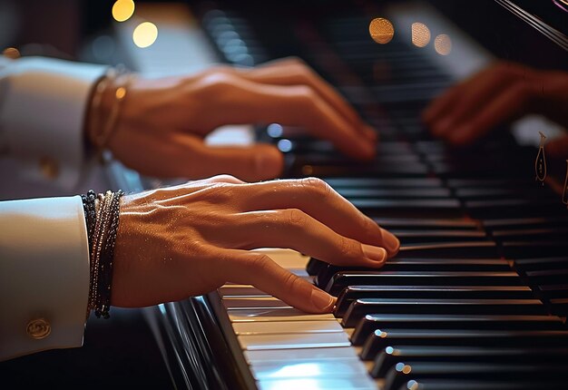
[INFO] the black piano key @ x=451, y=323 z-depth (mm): 577
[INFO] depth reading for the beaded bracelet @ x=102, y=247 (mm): 619
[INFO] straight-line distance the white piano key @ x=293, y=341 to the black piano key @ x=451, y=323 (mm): 72
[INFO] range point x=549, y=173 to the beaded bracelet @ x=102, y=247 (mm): 218
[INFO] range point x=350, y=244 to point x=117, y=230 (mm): 114
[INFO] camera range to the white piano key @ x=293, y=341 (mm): 577
